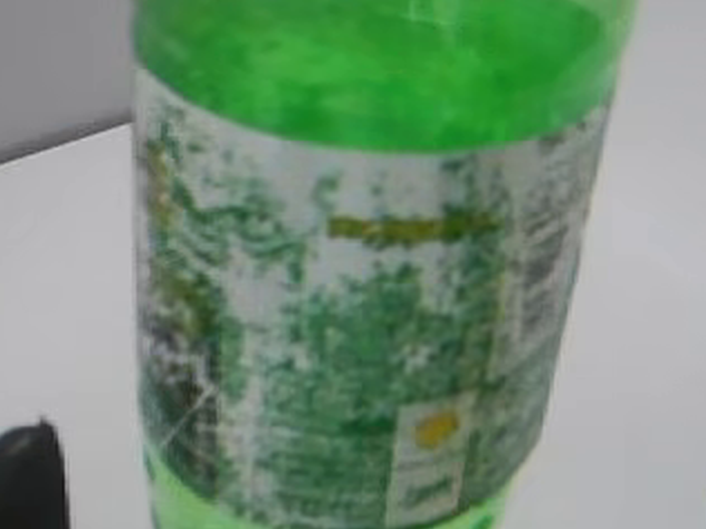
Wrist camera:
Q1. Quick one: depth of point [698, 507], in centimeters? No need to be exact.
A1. 29

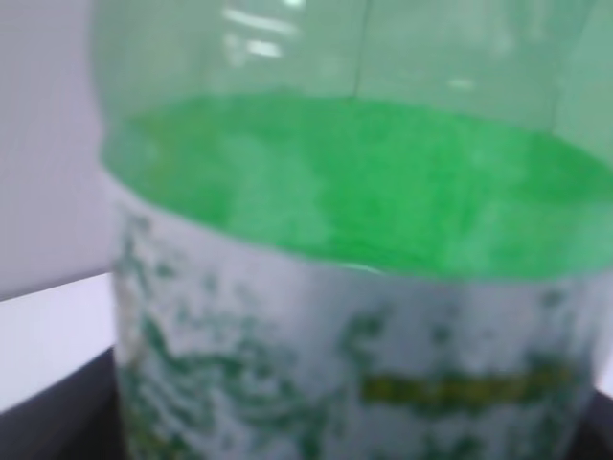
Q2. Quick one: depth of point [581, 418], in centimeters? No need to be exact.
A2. 7

